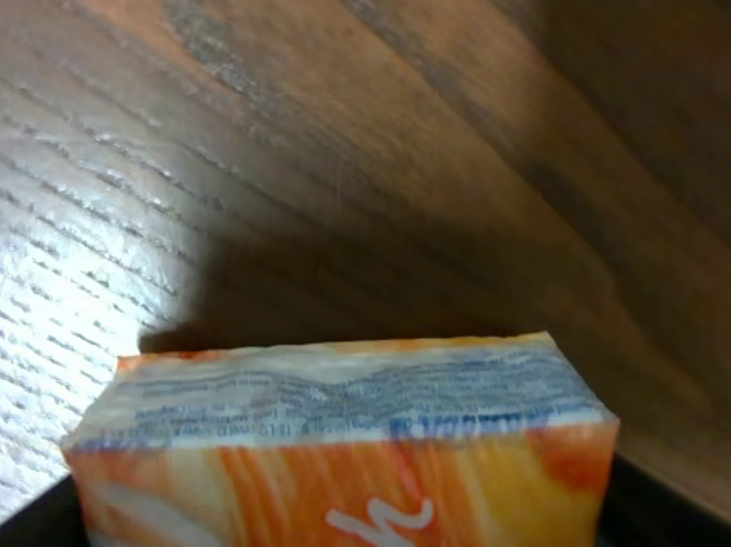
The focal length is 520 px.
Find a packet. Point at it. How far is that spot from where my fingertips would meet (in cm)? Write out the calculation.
Where the fingertips would meet: at (330, 469), depth ≈ 9.5 cm
Packet: at (376, 454), depth ≈ 6.5 cm
Ahead = object depth - fingertip depth = 6.5 - 9.5 = -3.0 cm
Right of the fingertips ≈ 0.6 cm
Down from the fingertips ≈ -1.3 cm
Distance = √(ahead² + right² + down²) = √((-3.0)² + 0.6² + (-1.3)²) = 3.3 cm
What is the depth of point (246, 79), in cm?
8.0
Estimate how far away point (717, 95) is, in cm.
8.4
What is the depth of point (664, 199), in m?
0.089
